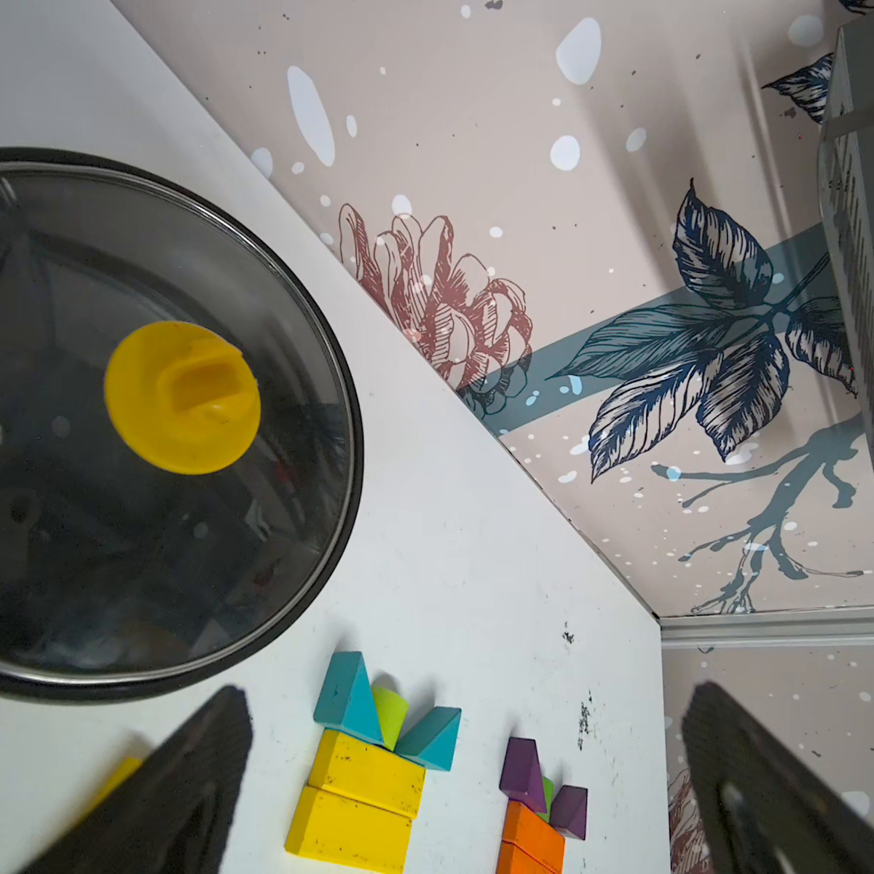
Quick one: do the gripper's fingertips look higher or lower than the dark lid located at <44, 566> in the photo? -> lower
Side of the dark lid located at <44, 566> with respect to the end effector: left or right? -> left
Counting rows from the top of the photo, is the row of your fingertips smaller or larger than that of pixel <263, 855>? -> smaller
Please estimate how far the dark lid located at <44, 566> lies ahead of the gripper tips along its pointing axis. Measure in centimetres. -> 4.0
